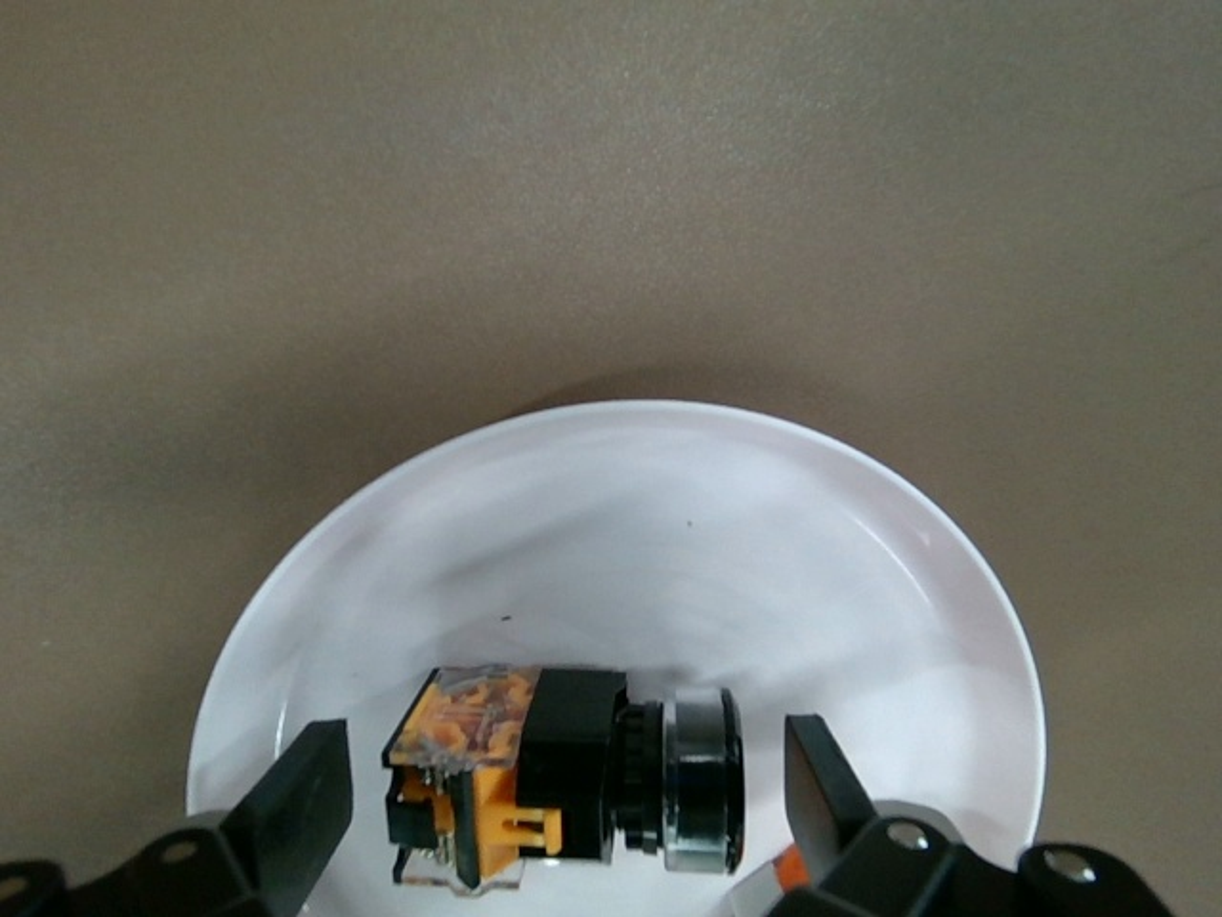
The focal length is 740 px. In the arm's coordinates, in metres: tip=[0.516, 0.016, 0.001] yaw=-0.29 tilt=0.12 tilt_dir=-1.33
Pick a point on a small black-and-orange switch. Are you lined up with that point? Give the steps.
Small black-and-orange switch: at (554, 772)
Where the gripper would land: (566, 730)
Error right in the image ≈ -0.002 m
Error up in the image ≈ 0.009 m, ignoring height (the point only appears below the landing spot because of the viewpoint)
Image right, in the arm's axes = (cos(yaw), sin(yaw)) = (cos(-0.29), sin(-0.29)) = (0.958, -0.286)
Image up, in the arm's axes = (-sin(yaw), cos(yaw)) = (0.286, 0.958)
Move = error right · image right + error up · image up = -0.002 · (0.958, -0.286) + 0.009 · (0.286, 0.958) = (0.001, 0.009) m
New position = tip + move = (0.516, 0.016) + (0.001, 0.009) = (0.517, 0.025) m
Distance to move = √(0.001² + 0.009²) = 0.009 m
Lined up (within 0.02 m)? 0.009 < 0.02, so yes
